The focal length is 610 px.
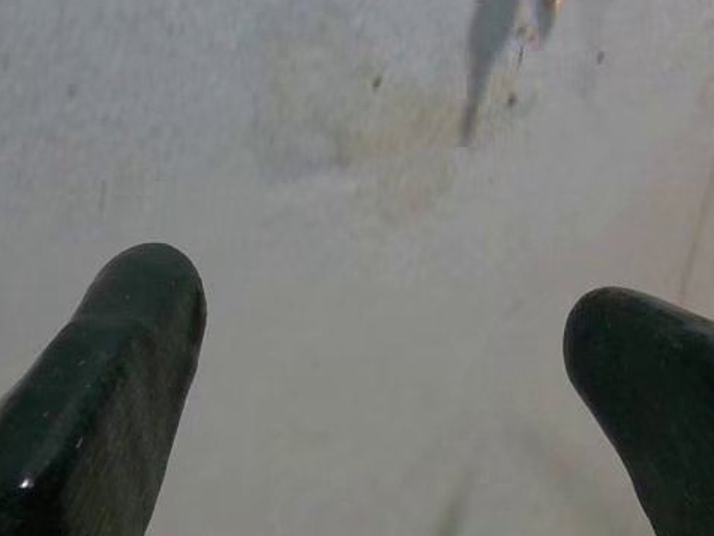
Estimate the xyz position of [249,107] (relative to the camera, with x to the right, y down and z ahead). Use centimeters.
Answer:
(-3.0, -4.5, 17.0)

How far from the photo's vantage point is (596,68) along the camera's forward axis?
0.794 ft

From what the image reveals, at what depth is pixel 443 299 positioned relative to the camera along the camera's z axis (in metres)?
0.250

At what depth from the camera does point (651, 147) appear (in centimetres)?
28.9

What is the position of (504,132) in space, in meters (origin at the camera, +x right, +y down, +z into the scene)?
(0.056, -0.051, 0.230)

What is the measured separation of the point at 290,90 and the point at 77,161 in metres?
0.061

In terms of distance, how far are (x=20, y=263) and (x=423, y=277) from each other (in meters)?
0.140

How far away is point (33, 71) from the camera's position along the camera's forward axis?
0.137 m

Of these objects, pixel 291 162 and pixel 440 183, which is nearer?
pixel 291 162

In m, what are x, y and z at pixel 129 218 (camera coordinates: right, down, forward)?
(-0.061, -0.013, 0.164)

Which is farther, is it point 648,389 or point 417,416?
point 417,416

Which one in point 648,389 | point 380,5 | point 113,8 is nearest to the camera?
point 648,389

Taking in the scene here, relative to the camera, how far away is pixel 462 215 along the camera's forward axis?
236 mm

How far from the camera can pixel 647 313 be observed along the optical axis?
86mm

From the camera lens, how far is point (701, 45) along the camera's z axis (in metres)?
0.278

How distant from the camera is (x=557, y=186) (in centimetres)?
26.1

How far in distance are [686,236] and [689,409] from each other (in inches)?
12.34

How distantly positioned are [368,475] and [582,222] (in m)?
0.151

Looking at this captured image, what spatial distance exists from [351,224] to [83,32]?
0.100 m

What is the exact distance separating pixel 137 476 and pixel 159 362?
1.4 cm

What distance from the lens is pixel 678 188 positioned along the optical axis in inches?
12.58

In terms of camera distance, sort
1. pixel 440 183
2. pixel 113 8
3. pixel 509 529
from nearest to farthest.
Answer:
pixel 113 8 → pixel 440 183 → pixel 509 529
